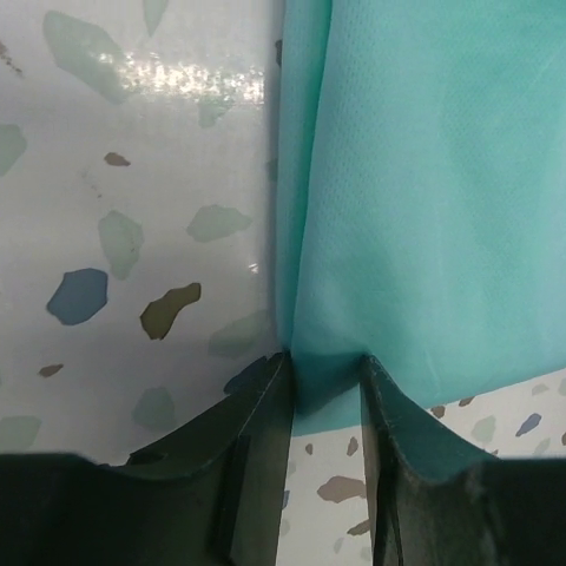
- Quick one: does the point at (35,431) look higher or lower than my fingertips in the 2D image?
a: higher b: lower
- b
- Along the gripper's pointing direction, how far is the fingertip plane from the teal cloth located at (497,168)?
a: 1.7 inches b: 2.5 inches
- b
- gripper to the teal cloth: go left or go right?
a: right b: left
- a
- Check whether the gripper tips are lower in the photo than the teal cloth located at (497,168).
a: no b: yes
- b
